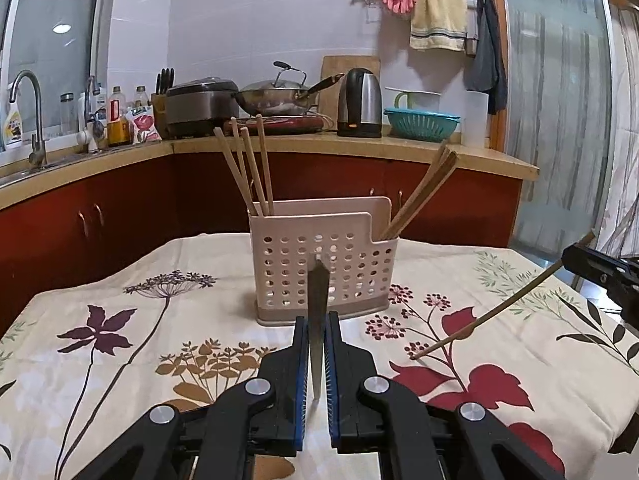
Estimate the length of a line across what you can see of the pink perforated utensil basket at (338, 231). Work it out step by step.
True size ≈ 17.7 cm
Edge pixels: (254, 265), (395, 254)
Size in the image = √((395 - 254)² + (265 - 254)²) = 141 px
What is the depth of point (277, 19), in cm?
117.6
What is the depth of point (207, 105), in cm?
102.8
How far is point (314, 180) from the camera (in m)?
0.846
